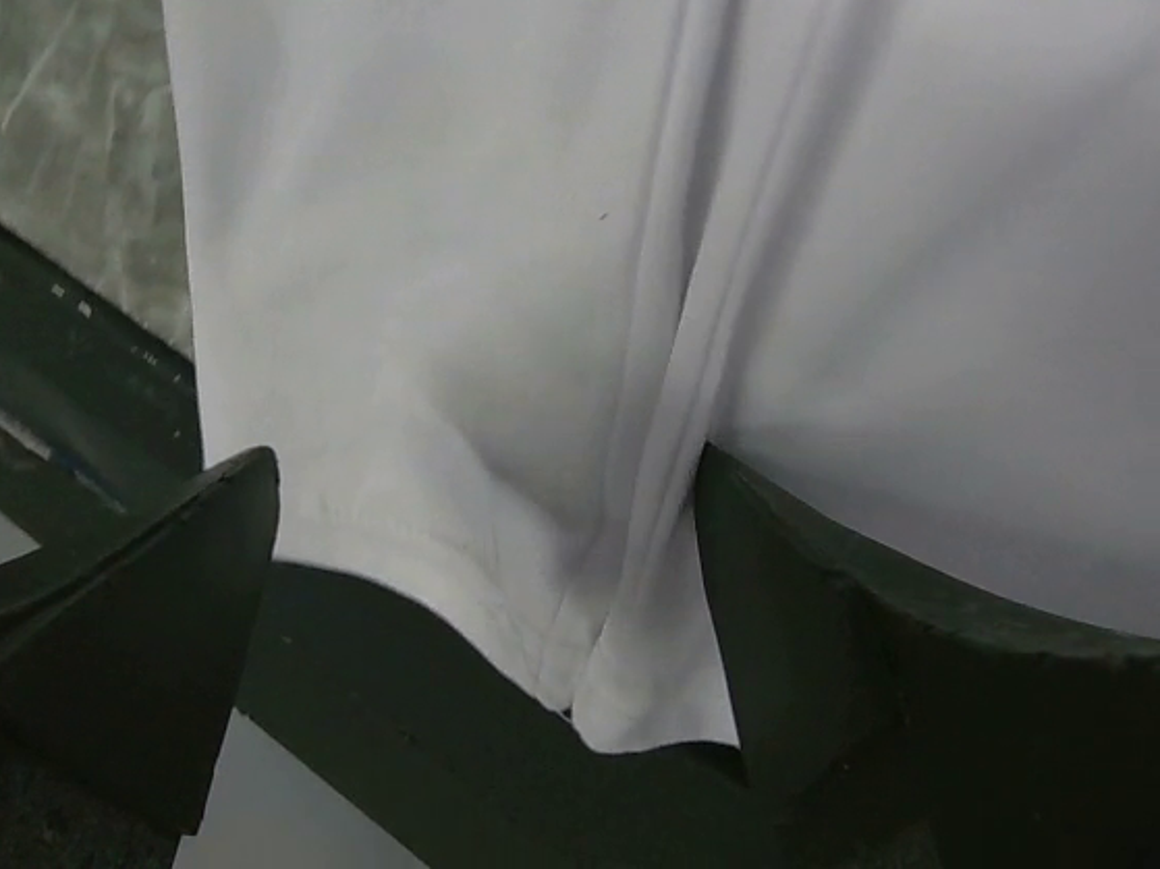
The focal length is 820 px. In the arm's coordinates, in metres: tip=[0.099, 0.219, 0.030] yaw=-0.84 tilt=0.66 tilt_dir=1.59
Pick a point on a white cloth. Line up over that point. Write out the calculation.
White cloth: pixel (586, 175)
Going straight down, the gripper lands at: (526, 430)
Gap right in the picture ≈ 0.010 m
Gap up in the picture ≈ 0.052 m
Picture right, in the arm's axes = (cos(yaw), sin(yaw)) = (cos(-0.84), sin(-0.84)) = (0.667, -0.745)
Picture up, in the arm's axes = (-sin(yaw), cos(yaw)) = (0.745, 0.667)
Move = gap right × picture right + gap up × picture up = 0.010 × (0.667, -0.745) + 0.052 × (0.745, 0.667) = (0.045, 0.027) m
New position = tip + move = (0.099, 0.219) + (0.045, 0.027) = (0.144, 0.246) m
Length of the move = √(0.045² + 0.027²) = 0.052 m
Lined up before moving (within 0.02 m)? 0.052 ≥ 0.02, so no
